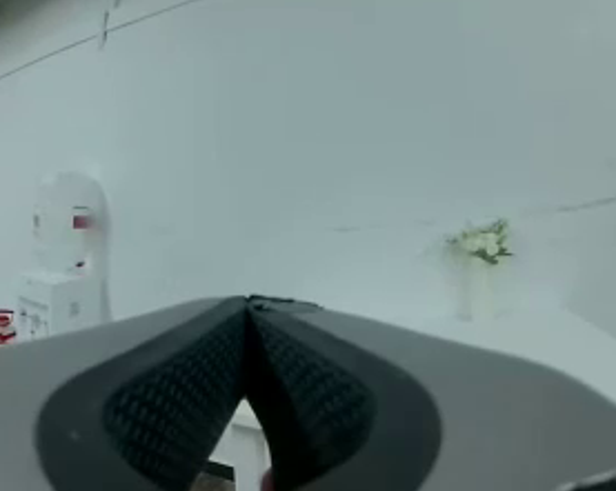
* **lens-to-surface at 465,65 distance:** 1042 mm
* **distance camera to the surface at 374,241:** 1184 mm
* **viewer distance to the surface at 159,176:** 1379 mm
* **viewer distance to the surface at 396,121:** 1122 mm
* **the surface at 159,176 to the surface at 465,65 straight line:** 1323 mm
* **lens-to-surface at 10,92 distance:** 1683 mm
